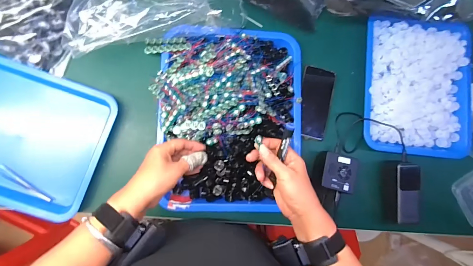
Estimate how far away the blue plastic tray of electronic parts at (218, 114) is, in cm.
53.1
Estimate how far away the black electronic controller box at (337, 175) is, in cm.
55.2
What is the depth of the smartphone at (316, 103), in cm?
60.8
